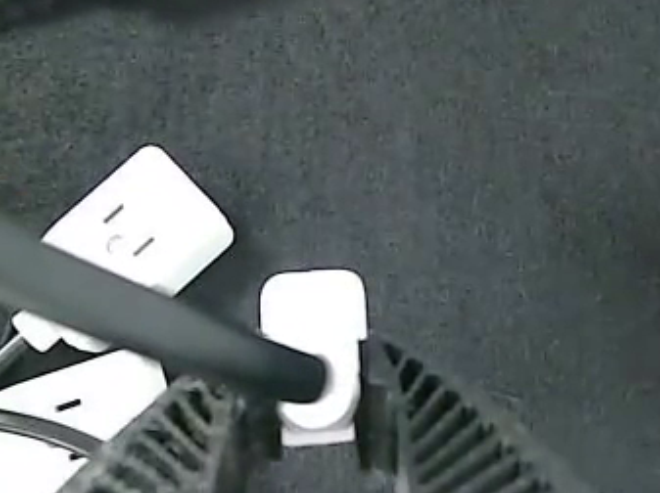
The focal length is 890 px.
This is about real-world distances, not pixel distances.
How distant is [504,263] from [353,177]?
46 mm

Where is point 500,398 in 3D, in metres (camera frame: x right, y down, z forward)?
(0.043, 0.038, 0.222)

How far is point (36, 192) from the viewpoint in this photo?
24.8 centimetres

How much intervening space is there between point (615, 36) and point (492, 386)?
100 mm

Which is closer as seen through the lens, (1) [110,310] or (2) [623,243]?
(1) [110,310]

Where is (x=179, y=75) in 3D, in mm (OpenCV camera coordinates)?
(-42, -48, 250)

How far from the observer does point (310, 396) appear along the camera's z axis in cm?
11.7

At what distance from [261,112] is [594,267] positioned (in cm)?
9.8

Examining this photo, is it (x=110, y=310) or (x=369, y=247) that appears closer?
(x=110, y=310)

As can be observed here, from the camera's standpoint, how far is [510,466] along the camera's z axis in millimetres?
102

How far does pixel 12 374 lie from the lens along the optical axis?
238 mm

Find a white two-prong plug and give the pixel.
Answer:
(310,347)

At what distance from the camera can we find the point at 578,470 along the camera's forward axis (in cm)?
21.6

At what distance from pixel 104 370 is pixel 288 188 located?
66 millimetres

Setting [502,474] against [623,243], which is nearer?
[502,474]

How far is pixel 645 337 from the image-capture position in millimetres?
221

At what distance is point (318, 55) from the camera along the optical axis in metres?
0.246

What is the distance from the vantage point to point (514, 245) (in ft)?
0.752
